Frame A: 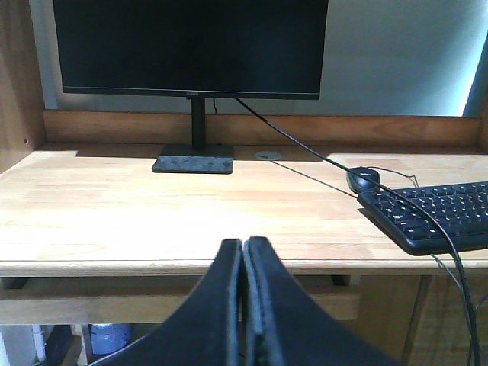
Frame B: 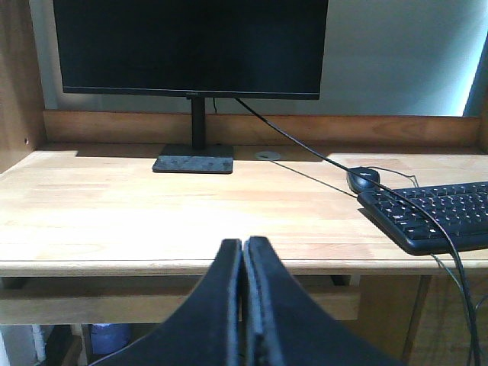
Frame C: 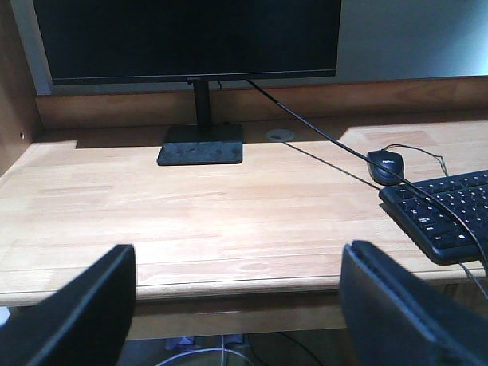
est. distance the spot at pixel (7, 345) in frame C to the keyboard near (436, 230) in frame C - 58 cm
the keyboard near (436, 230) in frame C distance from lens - 55 cm
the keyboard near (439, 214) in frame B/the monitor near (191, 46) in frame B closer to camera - the keyboard
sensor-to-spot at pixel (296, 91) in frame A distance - 80 cm
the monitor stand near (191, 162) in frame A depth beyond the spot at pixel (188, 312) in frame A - 77 cm
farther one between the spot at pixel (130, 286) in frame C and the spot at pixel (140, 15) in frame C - the spot at pixel (140, 15) in frame C
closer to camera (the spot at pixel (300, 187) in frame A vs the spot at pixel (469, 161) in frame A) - the spot at pixel (300, 187) in frame A
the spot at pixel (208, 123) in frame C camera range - 90 cm
